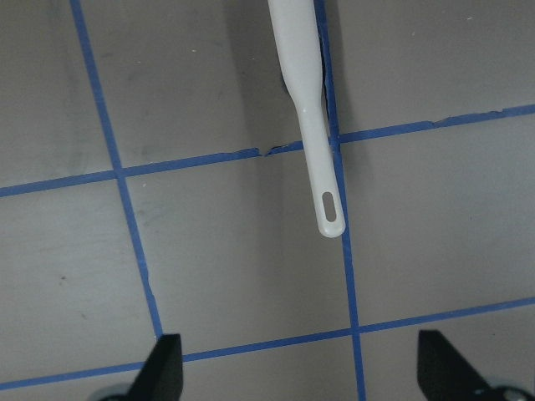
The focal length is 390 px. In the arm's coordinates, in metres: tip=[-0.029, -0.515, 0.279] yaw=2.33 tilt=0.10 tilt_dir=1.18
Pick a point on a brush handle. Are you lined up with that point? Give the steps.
Brush handle: at (292, 16)
Going straight down, the gripper lands at: (269, 205)
Error right in the image ≈ 0.021 m
Error up in the image ≈ 0.184 m
Image right, in the arm's axes = (cos(yaw), sin(yaw)) = (cos(2.33), sin(2.33)) = (-0.688, 0.725)
Image up, in the arm's axes = (-sin(yaw), cos(yaw)) = (-0.725, -0.688)
Move = error right × image right + error up × image up = 0.021 × (-0.688, 0.725) + 0.184 × (-0.725, -0.688) = (-0.148, -0.111) m
Goal = tip + move = (-0.029, -0.515) + (-0.148, -0.111) = (-0.177, -0.626) m
Distance to move = √((-0.148)² + (-0.111)²) = 0.185 m
Lined up (within 0.02 m)? 0.185 ≥ 0.02, so no
